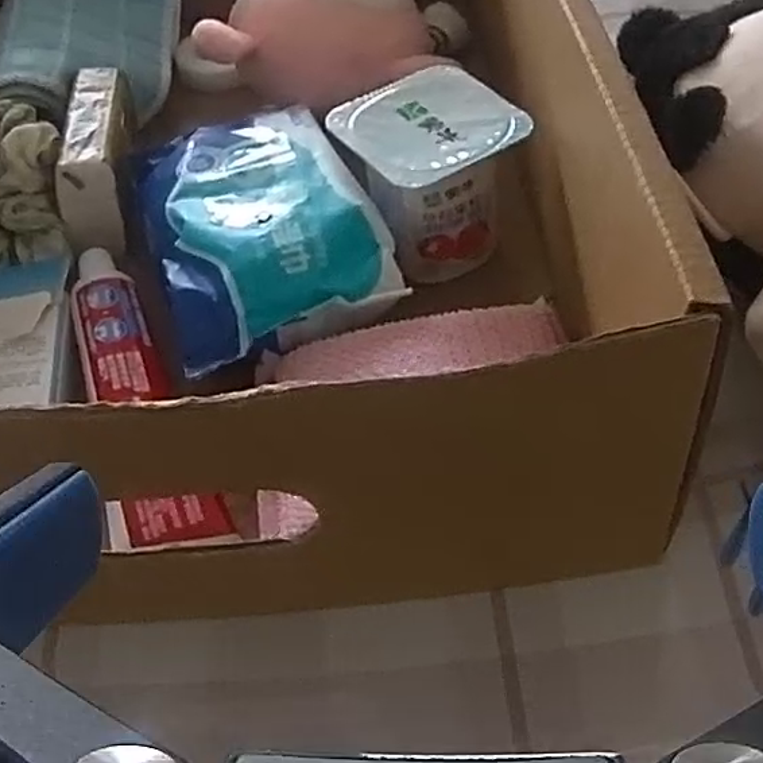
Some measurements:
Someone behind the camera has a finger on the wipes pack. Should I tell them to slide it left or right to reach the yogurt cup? Right.
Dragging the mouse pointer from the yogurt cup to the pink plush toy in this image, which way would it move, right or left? Left.
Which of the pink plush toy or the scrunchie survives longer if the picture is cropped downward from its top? The scrunchie.
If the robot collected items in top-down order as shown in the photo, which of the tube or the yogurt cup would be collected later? The tube.
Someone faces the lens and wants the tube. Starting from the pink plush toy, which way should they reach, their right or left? Right.
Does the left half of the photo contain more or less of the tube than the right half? More.
